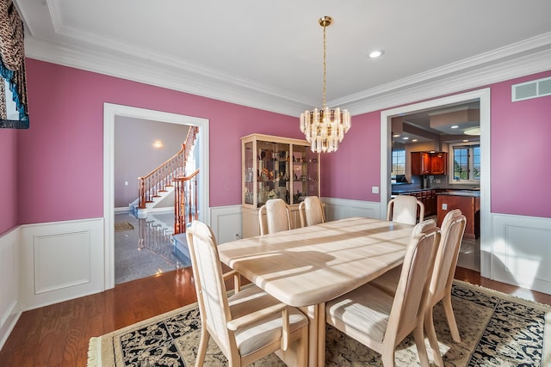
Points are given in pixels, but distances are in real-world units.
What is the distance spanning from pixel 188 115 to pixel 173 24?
122 cm

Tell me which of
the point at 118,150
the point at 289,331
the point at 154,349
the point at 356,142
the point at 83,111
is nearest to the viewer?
the point at 289,331

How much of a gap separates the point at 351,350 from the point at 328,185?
135 inches

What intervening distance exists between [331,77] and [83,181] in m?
3.30

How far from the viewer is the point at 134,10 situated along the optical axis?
203 cm

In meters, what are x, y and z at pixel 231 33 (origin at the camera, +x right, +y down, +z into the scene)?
(-0.43, -1.47, 2.35)

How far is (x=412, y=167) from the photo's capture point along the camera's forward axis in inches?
305

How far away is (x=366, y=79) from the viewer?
11.3ft

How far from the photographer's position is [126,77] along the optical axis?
281cm

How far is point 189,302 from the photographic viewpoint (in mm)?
2438

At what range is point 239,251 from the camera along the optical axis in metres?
1.78

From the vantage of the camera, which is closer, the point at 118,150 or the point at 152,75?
the point at 152,75

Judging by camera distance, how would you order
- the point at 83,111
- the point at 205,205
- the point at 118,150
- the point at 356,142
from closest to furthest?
the point at 83,111, the point at 205,205, the point at 356,142, the point at 118,150

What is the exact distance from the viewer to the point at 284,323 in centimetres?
123

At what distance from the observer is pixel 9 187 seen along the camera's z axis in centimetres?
210

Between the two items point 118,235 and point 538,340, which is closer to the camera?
point 538,340

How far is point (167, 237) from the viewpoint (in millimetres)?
5012

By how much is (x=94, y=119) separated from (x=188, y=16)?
60.2 inches

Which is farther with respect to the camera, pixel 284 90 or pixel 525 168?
pixel 284 90

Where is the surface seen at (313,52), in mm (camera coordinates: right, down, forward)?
(431, -1474, 2703)

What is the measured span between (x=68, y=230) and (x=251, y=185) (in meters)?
2.22

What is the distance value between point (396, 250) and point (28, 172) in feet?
11.1

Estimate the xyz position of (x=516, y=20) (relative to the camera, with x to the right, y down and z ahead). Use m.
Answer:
(2.14, -1.45, 2.13)
